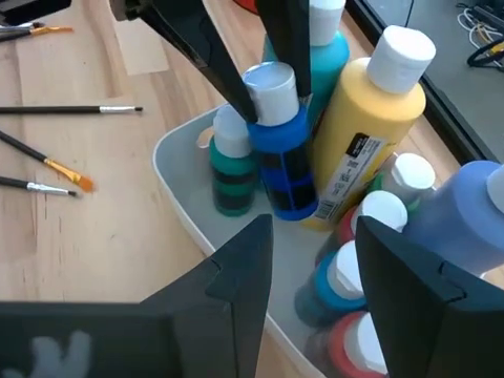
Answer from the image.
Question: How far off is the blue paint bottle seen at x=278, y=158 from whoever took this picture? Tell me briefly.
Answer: Around 18.7 centimetres.

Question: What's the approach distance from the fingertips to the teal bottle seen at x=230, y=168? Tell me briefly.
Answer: Approximately 11.8 centimetres.

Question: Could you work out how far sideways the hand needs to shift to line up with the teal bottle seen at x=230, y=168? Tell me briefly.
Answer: Maybe 4.9 centimetres to the left.

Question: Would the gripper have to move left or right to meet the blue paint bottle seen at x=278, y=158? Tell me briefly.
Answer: left

